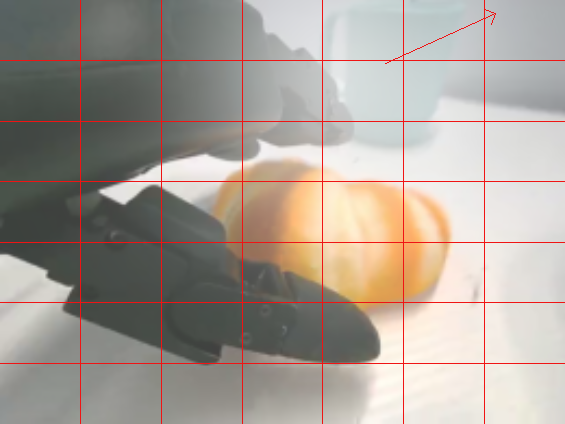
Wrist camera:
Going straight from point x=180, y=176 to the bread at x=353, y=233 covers 15.7 centimetres.
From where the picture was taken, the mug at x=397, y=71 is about 23.9 centimetres away.
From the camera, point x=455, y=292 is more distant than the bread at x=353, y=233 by 2.4 centimetres.
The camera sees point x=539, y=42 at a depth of 33.8 centimetres.
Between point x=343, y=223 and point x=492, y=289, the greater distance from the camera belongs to point x=492, y=289.
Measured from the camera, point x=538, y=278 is 15.5 centimetres away.
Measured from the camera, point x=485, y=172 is 23.6 centimetres away.
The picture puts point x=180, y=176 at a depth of 24.4 centimetres.
